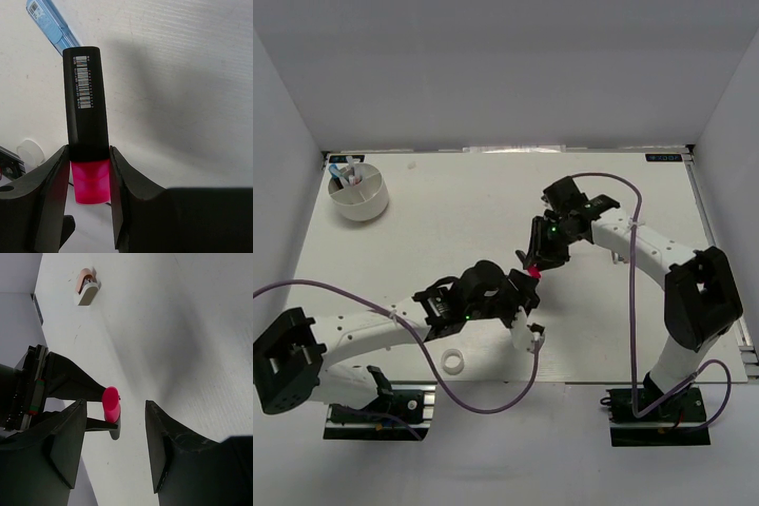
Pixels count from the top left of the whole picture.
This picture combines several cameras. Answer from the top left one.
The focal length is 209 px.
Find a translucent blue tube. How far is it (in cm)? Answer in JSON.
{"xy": [52, 24], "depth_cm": 20.8}
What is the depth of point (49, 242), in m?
0.093
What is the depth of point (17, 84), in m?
0.308
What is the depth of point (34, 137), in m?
0.367
